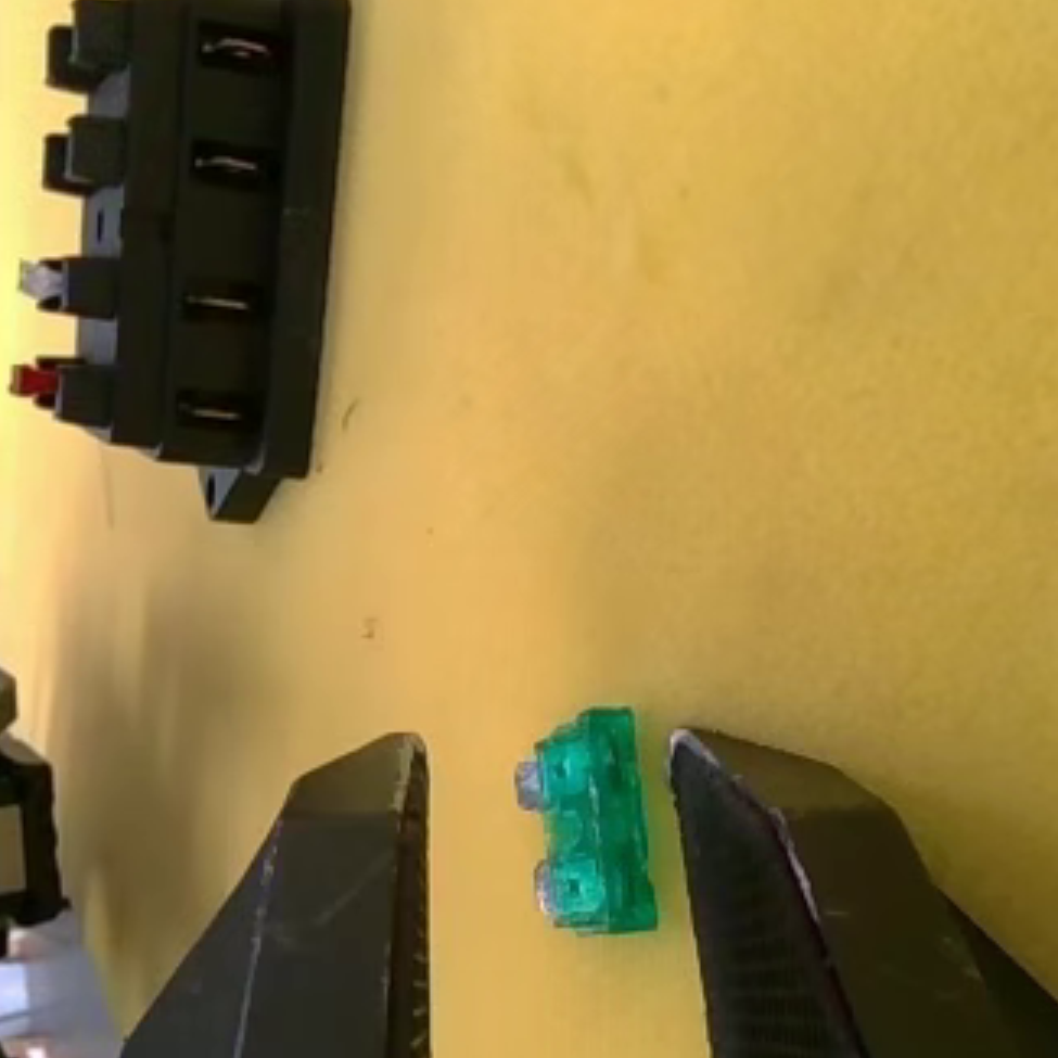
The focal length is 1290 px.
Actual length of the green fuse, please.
18 millimeters.

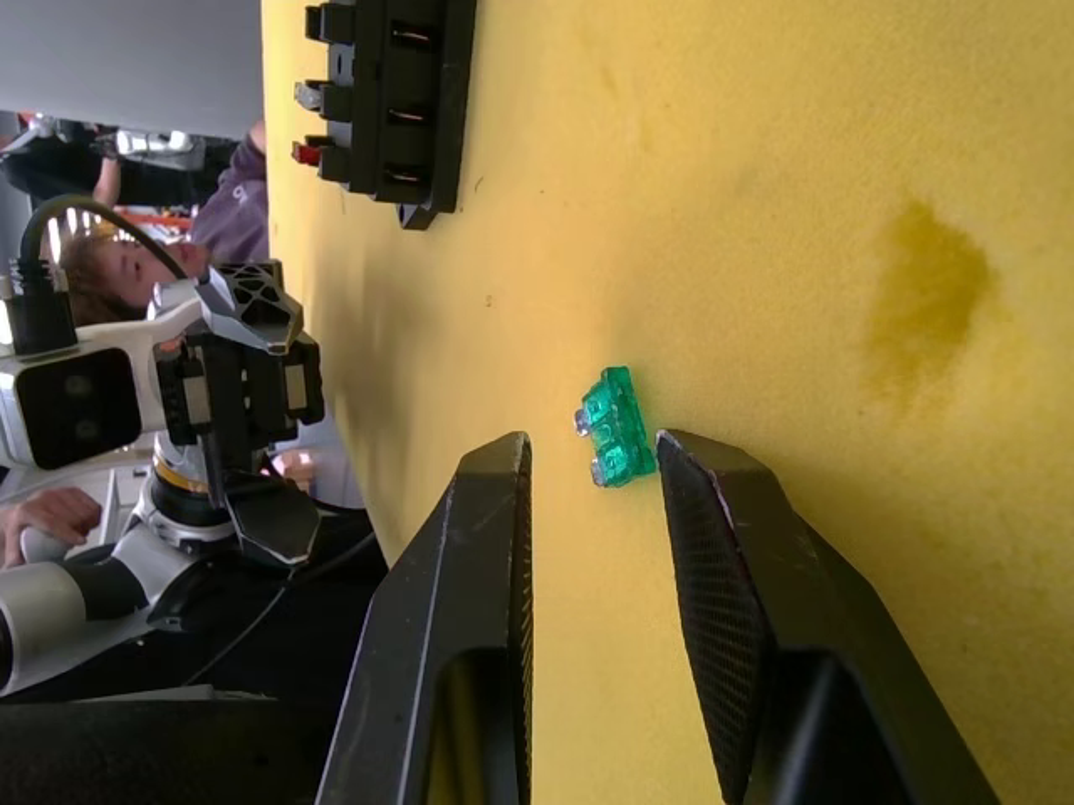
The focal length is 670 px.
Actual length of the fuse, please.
18 millimeters.

